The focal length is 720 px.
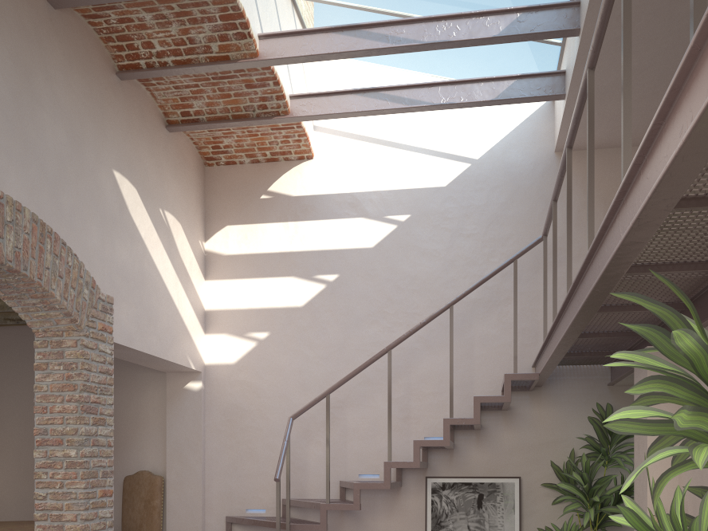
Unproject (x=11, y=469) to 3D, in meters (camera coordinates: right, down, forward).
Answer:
(-3.71, 2.14, 7.56)

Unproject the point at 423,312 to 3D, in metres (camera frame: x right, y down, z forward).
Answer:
(0.68, 0.46, 7.22)

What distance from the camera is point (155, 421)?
7.41 meters

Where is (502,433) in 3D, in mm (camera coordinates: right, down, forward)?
(1430, 1564, 6774)

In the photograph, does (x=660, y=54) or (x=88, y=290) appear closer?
(x=88, y=290)

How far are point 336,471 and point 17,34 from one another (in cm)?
431

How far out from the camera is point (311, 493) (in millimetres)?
6928

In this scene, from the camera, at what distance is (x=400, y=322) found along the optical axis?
285 inches

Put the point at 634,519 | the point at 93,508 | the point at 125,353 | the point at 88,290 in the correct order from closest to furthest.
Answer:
the point at 634,519 < the point at 93,508 < the point at 88,290 < the point at 125,353

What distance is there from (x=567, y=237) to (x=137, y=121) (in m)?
3.82

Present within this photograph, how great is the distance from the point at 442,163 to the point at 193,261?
2619 millimetres

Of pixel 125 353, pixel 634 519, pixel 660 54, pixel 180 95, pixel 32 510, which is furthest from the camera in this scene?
pixel 32 510

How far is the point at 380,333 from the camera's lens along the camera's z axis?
724 cm

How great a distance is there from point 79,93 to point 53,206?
97cm

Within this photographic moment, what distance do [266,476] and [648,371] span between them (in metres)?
4.00

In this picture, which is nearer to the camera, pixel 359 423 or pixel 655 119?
pixel 655 119

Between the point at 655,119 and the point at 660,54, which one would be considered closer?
the point at 655,119

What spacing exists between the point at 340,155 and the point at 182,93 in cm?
168

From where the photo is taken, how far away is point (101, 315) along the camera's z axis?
552 cm

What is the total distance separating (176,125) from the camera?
23.3 ft

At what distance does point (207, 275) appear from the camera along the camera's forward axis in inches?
304

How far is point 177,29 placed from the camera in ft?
19.6

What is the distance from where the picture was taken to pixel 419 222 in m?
7.47
